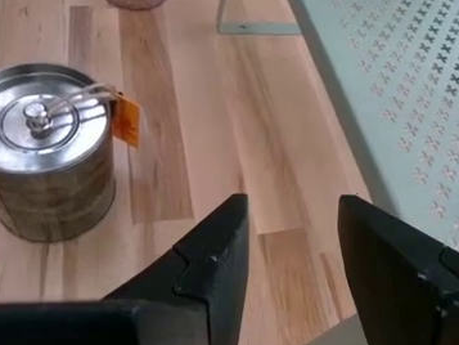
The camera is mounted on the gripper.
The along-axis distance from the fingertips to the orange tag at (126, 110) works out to 15 centimeters.
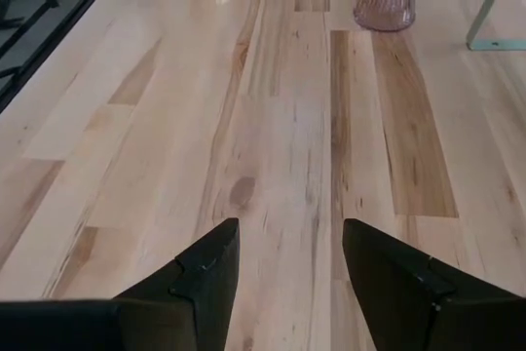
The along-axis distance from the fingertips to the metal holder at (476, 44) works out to 26 centimeters.
